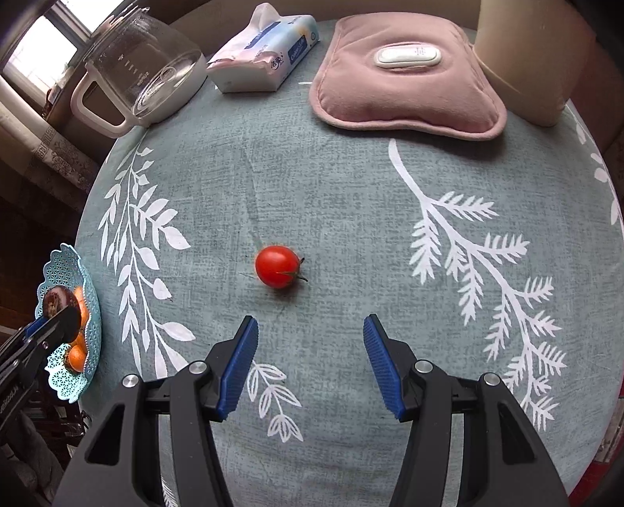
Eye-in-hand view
What's the camera depth reading for the surface at x=178, y=380 in metres? Round it. Just the number.
Answer: 0.06
What's the camera depth reading for the surface at x=413, y=326 in metres? Round it. Just the number.
Answer: 0.14
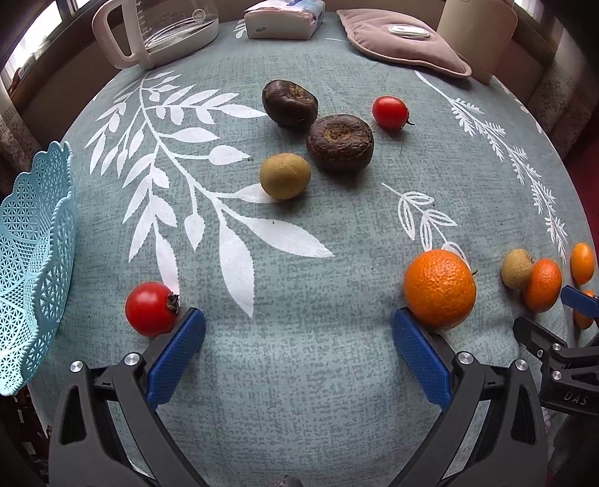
What's the camera depth reading for the surface at x=163, y=317 in metres? Round it. Just the number.
Answer: 0.09
What's the camera depth reading for the surface at x=280, y=78 in metres? Round it. Just the number.
Answer: 0.17
